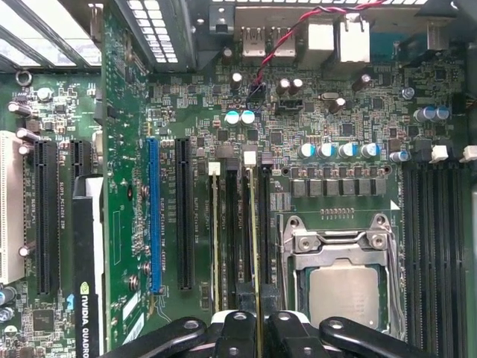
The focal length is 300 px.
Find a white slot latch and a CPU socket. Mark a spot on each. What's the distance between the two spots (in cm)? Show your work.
White slot latch: at (250, 156), depth ~ 16.6 cm
CPU socket: at (343, 277), depth ~ 18.0 cm
Difference in the image plane ~ 9.2 cm
Depth difference = 18.0 - 16.6 = 1.4 cm
Total distance = sqrt(difference in the image plane**2 + depth difference**2) = sqrt(9.2**2 + 1.4**2) = 9.3 cm
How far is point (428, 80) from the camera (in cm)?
19.2
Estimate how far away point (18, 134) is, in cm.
16.6
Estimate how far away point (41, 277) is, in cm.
16.9
